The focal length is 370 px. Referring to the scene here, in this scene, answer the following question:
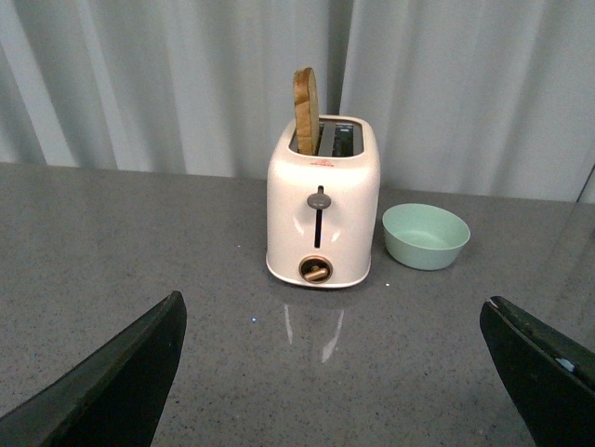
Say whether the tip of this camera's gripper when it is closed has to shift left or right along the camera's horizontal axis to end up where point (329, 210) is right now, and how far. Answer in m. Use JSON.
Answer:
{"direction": "right", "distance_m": 0.025}

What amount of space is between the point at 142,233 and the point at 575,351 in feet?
1.899

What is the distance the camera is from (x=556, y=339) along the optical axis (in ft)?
0.259

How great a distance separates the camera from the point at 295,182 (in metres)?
0.382

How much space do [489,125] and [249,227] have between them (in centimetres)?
45.1

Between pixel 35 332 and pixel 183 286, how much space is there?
0.161 m

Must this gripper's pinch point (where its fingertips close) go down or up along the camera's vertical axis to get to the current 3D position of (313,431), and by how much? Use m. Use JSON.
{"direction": "down", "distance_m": 0.148}

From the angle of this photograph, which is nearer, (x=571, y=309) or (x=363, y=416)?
(x=363, y=416)

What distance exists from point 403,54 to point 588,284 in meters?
0.428

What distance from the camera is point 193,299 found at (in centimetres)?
44.7

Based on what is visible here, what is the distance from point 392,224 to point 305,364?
278 mm

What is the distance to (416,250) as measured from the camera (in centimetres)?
47.7

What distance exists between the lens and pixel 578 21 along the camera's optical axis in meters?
0.547

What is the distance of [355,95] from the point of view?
0.620 m

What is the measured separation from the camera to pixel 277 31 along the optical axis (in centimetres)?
57.9

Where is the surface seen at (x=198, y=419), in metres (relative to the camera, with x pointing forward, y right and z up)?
(0.317, -0.085, -0.164)

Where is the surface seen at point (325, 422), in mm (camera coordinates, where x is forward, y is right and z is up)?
(317, 25, -166)

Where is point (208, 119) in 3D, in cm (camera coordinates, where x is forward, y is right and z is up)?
(68.6, -16.4, 20.2)

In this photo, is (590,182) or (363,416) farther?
(590,182)

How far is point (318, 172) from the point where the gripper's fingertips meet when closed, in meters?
0.287

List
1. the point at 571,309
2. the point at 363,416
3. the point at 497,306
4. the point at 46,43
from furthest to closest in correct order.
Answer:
1. the point at 46,43
2. the point at 571,309
3. the point at 363,416
4. the point at 497,306

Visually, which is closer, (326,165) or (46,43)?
(326,165)

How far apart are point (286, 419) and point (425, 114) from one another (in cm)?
54.1

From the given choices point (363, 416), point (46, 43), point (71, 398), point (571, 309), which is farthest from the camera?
point (46, 43)

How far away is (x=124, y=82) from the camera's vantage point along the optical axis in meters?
0.660

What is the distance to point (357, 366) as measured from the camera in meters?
0.368

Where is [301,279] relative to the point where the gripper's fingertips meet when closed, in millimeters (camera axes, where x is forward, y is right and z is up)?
(340, -3, -39)
